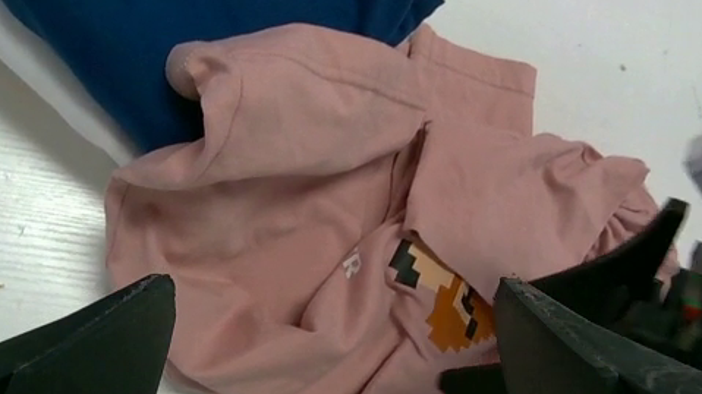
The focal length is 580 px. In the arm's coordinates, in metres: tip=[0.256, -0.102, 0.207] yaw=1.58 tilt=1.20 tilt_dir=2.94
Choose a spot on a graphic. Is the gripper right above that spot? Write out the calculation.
Graphic: pixel (459, 321)
Spot straight below the gripper: (190, 331)
Offset right in the image ≈ 0.169 m
Offset up in the image ≈ 0.012 m
Image right, in the arm's axes = (cos(yaw), sin(yaw)) = (cos(1.58), sin(1.58)) = (-0.009, 1.000)
Image up, in the arm's axes = (-sin(yaw), cos(yaw)) = (-1.000, -0.009)
Move = offset right × image right + offset up × image up = 0.169 × (-0.009, 1.000) + 0.012 × (-1.000, -0.009) = (-0.014, 0.169) m
Goal = tip + move = (0.256, -0.102) + (-0.014, 0.169) = (0.242, 0.067) m
Length of the move = √((-0.014)² + 0.169²) = 0.170 m
Lined up (within 0.02 m)? 0.170 ≥ 0.02, so no
